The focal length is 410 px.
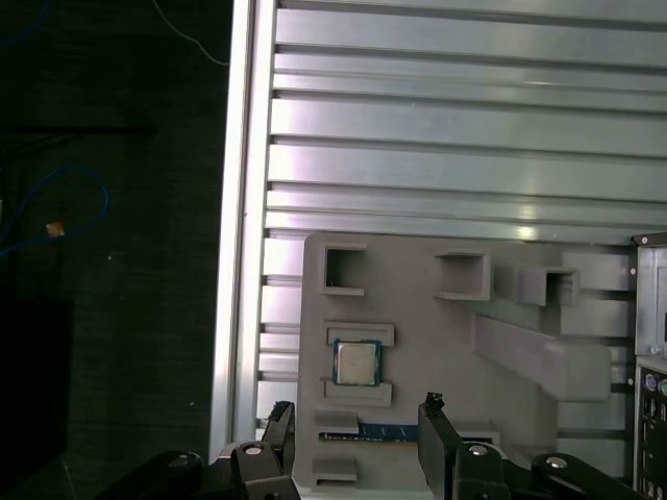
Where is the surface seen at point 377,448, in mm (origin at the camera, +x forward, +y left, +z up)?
(339, -38, -159)

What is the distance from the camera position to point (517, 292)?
0.342 metres

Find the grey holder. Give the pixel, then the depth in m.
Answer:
(418,323), 0.343 m

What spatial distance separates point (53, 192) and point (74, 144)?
0.504 feet

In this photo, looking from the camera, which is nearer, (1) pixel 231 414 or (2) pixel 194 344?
(1) pixel 231 414

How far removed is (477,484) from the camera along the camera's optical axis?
3.49 inches

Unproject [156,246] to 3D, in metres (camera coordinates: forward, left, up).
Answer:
(1.200, 0.511, 0.027)

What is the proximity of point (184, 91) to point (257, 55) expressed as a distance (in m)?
0.986

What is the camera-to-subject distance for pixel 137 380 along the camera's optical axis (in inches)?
46.79

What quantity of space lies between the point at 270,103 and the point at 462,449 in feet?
1.044

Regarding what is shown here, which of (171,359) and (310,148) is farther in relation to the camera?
(171,359)

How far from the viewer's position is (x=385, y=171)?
1.160ft

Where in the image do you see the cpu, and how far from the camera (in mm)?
(355, 361), 327 mm

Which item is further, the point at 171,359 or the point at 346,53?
the point at 171,359

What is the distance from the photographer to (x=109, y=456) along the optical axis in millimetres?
1184

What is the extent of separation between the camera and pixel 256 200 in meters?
0.351

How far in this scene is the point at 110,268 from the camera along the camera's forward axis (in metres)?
1.195

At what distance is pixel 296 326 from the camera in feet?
1.140

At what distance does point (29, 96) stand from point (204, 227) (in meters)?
0.652
